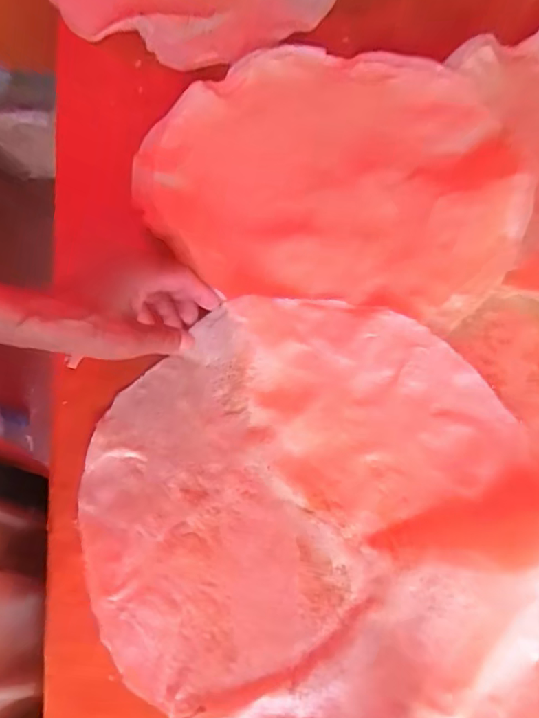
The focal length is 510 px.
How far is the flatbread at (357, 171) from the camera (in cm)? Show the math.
Edges: (137, 153), (532, 206)
Physical span ≈ 39.2 cm
Span in pixels = √((532 − 137)² + (206 − 153)²) = 399 px
Distance = focal length × physical span / span in pixels = 510 × 39.2 / 399 = 50.1 cm
